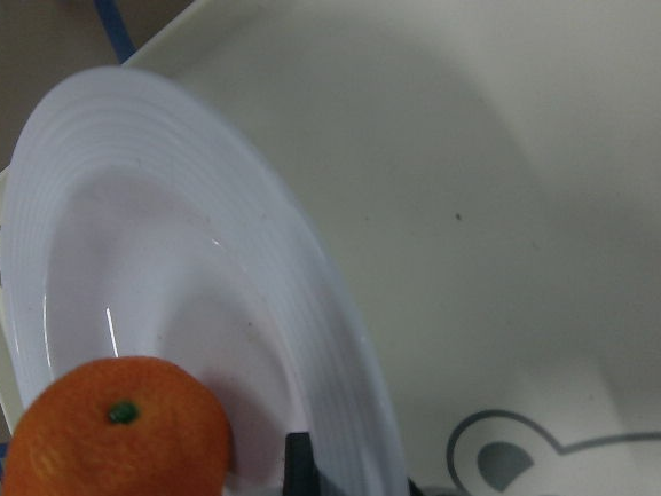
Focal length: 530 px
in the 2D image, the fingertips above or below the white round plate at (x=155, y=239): below
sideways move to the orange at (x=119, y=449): 6.5 cm left
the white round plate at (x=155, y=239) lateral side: left
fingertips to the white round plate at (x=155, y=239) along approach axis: 4.7 cm
